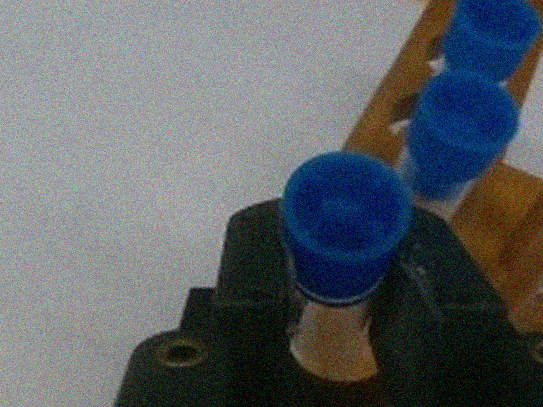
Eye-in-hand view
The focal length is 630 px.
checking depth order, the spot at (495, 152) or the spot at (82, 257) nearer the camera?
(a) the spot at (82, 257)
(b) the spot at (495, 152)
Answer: b
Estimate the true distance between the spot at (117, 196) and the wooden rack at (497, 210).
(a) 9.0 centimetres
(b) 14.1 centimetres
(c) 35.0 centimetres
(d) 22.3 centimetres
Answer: b
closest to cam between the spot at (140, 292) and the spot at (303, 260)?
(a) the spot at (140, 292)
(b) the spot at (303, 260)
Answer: b
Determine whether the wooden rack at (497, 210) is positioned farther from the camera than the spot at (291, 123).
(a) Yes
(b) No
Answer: b
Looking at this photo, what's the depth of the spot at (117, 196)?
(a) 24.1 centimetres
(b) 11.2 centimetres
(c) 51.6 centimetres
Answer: a
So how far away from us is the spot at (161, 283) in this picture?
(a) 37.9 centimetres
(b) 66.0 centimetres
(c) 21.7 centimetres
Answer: c
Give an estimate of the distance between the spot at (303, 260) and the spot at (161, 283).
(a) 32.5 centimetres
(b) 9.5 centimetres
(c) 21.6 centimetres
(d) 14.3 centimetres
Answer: d
